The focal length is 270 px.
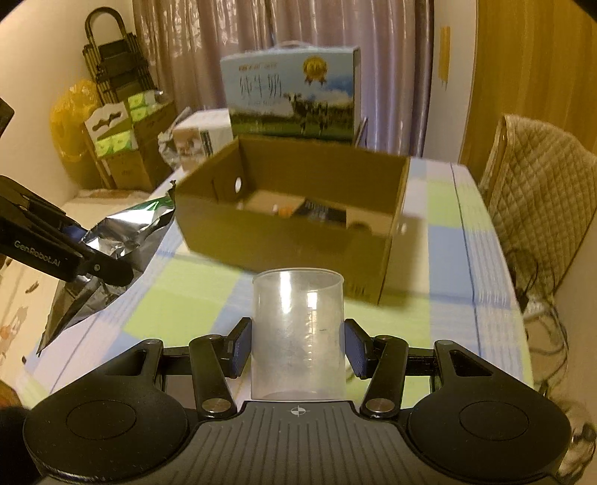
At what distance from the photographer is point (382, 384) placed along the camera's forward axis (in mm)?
67

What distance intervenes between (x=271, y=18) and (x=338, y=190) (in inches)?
50.96

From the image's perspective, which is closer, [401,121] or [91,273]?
[91,273]

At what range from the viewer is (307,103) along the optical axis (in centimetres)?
48.8

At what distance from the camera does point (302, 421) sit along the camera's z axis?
2.08 inches

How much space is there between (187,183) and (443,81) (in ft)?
3.163

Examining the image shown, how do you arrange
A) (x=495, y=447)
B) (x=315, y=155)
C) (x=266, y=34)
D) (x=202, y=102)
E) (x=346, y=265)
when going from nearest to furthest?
1. (x=495, y=447)
2. (x=346, y=265)
3. (x=315, y=155)
4. (x=266, y=34)
5. (x=202, y=102)

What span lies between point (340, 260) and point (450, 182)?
445 millimetres

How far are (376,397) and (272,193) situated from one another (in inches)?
21.86

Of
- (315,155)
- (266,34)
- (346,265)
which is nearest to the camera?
(346,265)

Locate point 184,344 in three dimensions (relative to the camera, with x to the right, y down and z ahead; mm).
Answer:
(-155, 119, 351)

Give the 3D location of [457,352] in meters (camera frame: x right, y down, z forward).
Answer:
(0.052, 0.031, 0.077)

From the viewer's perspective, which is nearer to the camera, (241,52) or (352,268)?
(352,268)

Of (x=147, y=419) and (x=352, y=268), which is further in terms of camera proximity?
(x=352, y=268)

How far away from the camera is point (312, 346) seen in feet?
0.397

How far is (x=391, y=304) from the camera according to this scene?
0.375 m

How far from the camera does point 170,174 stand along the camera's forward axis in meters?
1.329

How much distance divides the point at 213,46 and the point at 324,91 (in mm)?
1409

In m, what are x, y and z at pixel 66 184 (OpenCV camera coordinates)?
(-1.483, -0.474, 1.287)

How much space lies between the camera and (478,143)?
578 mm

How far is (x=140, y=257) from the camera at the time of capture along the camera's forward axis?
18.3cm

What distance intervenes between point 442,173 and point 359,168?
306mm

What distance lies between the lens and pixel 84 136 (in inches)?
43.15
